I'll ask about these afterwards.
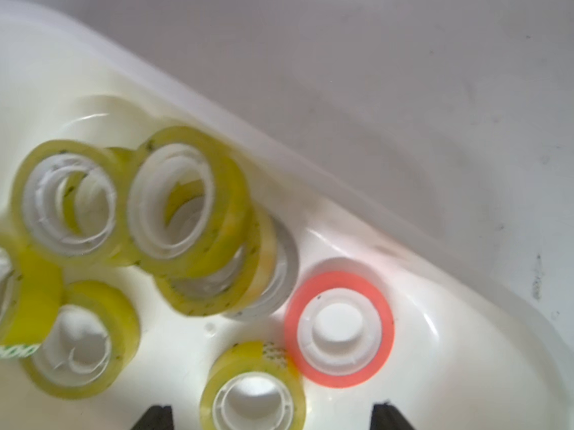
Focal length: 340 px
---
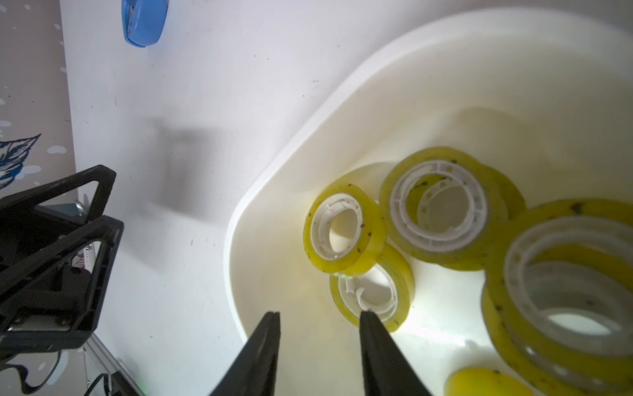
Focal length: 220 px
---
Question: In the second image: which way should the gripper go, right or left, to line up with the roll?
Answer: right

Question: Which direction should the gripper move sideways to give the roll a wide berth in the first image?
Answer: right

